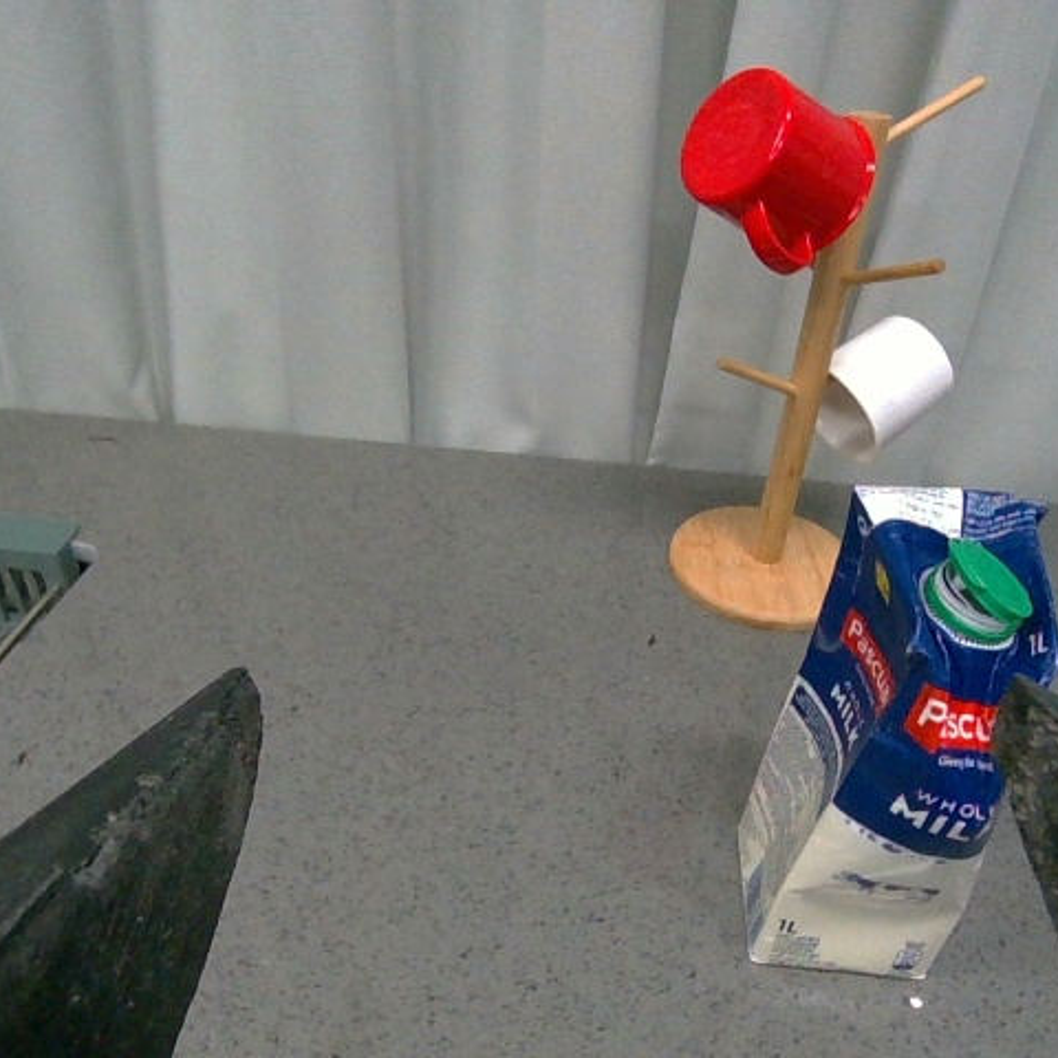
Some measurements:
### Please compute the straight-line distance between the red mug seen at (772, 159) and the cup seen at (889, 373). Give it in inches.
6.8in

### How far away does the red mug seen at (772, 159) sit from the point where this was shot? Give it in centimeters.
40.1cm

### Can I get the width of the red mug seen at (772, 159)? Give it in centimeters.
6.5cm

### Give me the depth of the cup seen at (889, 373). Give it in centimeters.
52.0cm

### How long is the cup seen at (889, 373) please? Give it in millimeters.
89mm

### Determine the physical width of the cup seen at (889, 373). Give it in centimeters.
6.3cm

